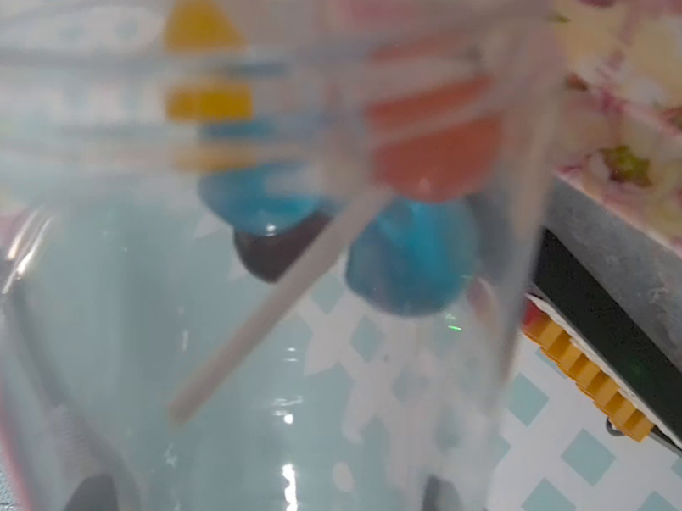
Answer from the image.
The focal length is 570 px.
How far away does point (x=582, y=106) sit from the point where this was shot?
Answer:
That's 125 millimeters.
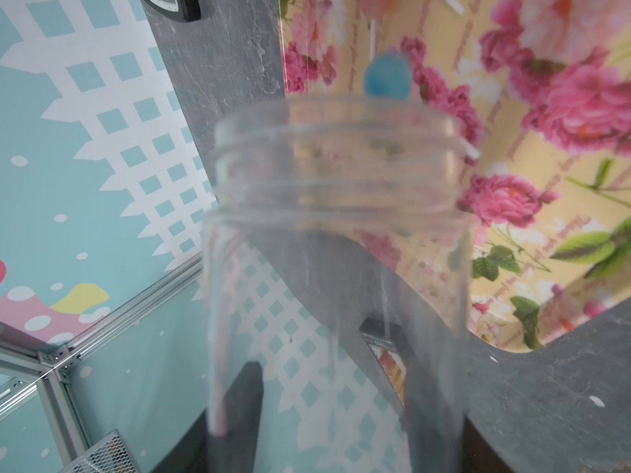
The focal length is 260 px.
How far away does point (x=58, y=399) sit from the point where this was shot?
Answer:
That's 523 millimeters.
